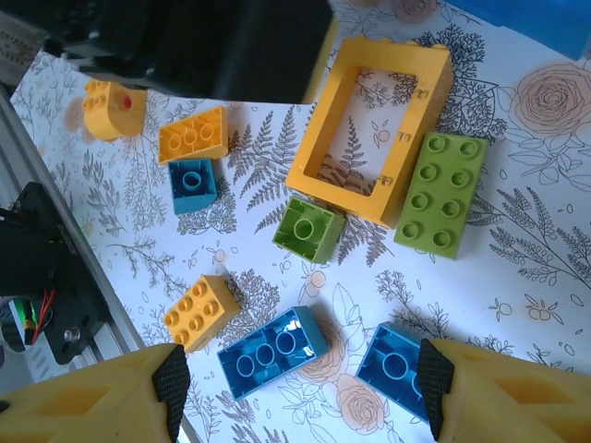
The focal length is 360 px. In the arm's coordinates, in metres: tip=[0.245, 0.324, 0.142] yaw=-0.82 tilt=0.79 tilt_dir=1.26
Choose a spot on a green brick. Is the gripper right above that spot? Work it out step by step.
Green brick: at (431, 221)
Where the gripper would land: (392, 331)
Gap right in the picture ≈ 0.025 m
Gap up in the picture ≈ 0.055 m
Picture right, in the arm's axes = (cos(yaw), sin(yaw)) = (cos(-0.82), sin(-0.82)) = (0.682, -0.731)
Picture up, in the arm's axes = (-sin(yaw), cos(yaw)) = (0.731, 0.682)
Move = gap right * picture right + gap up * picture up = 0.025 * (0.682, -0.731) + 0.055 * (0.731, 0.682) = (0.057, 0.019) m
Goal = tip + move = (0.245, 0.324) + (0.057, 0.019) = (0.302, 0.343) m
Distance to move = sqrt(0.057^2 + 0.019^2) = 0.060 m
Lined up (within 0.02 m)? 0.060 >= 0.02, so no
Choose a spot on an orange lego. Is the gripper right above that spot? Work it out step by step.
Orange lego: at (428, 64)
Where the gripper would land: (392, 331)
Gap right in the picture ≈ 0.033 m
Gap up in the picture ≈ 0.136 m
Picture right, in the arm's axes = (cos(yaw), sin(yaw)) = (cos(-0.82), sin(-0.82)) = (0.682, -0.731)
Picture up, in the arm's axes = (-sin(yaw), cos(yaw)) = (0.731, 0.682)
Move = gap right * picture right + gap up * picture up = 0.033 * (0.682, -0.731) + 0.136 * (0.731, 0.682) = (0.122, 0.069) m
Goal = tip + move = (0.245, 0.324) + (0.122, 0.069) = (0.367, 0.393) m
Distance to move = sqrt(0.122^2 + 0.069^2) = 0.140 m
Lined up (within 0.02 m)? 0.140 >= 0.02, so no
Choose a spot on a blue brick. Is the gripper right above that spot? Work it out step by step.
Blue brick: at (290, 341)
Where the gripper would land: (392, 331)
Gap right in the picture ≈ -0.064 m
Gap up in the picture ≈ -0.007 m
Picture right, in the arm's axes = (cos(yaw), sin(yaw)) = (cos(-0.82), sin(-0.82)) = (0.682, -0.731)
Picture up, in the arm's axes = (-sin(yaw), cos(yaw)) = (0.731, 0.682)
Move = gap right * picture right + gap up * picture up = -0.064 * (0.682, -0.731) + (-0.007) * (0.731, 0.682) = (-0.049, 0.042) m
Goal = tip + move = (0.245, 0.324) + (-0.049, 0.042) = (0.196, 0.366) m
Distance to move = sqrt((-0.049)^2 + 0.042^2) = 0.065 m
Lined up (within 0.02 m)? 0.065 >= 0.02, so no
